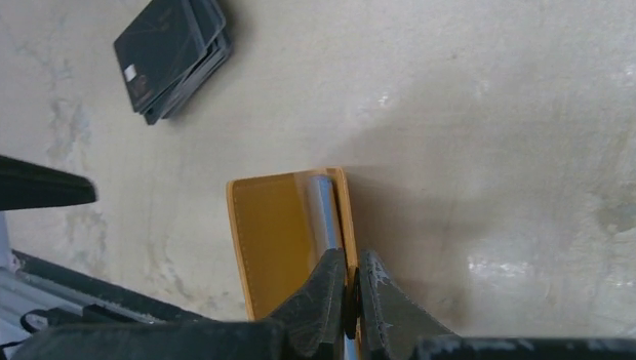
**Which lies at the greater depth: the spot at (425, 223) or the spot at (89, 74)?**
the spot at (89, 74)

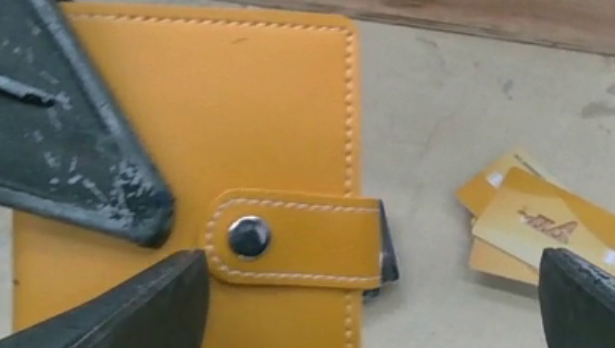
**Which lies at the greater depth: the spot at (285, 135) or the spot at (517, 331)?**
the spot at (517, 331)

